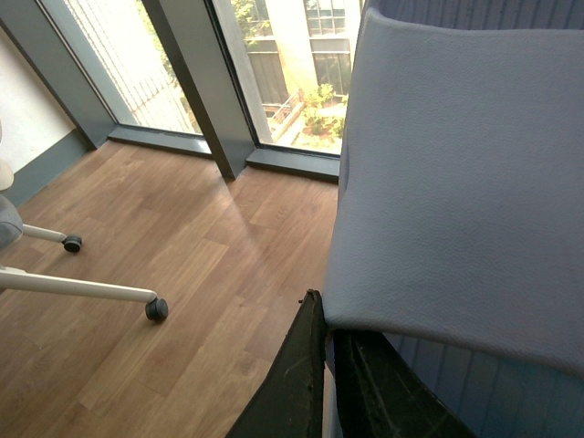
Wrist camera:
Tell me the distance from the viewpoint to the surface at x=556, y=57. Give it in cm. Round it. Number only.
9
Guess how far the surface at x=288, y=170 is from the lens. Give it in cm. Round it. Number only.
126
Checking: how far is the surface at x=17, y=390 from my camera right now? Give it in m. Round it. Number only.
0.93
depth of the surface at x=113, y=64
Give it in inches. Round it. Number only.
64
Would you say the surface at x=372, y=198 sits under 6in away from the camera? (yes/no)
Yes
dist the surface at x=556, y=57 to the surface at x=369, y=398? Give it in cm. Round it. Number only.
9
